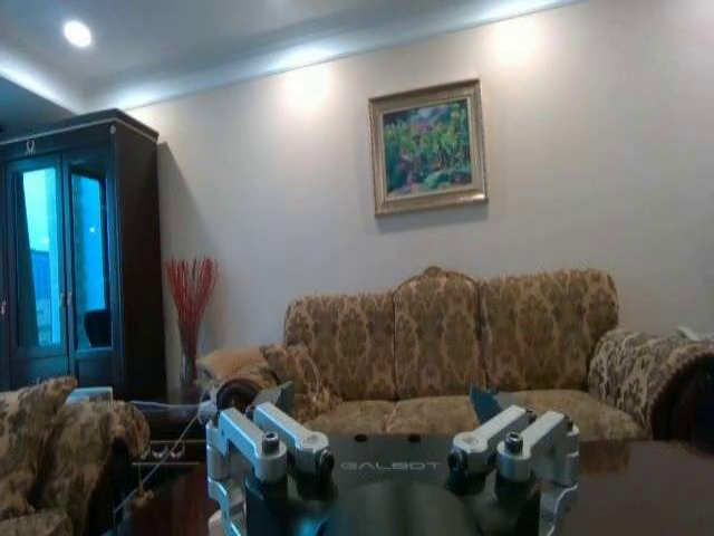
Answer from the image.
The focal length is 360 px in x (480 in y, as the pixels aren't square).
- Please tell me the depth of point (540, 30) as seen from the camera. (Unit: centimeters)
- Approx. 245 cm.
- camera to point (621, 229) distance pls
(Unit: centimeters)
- Approx. 232 cm.
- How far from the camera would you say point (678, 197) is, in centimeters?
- Approx. 226 cm.
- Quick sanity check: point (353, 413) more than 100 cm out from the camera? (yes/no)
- Yes.
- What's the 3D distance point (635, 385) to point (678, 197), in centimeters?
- Approx. 131 cm.
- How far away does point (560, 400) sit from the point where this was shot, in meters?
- Approx. 1.76 m.
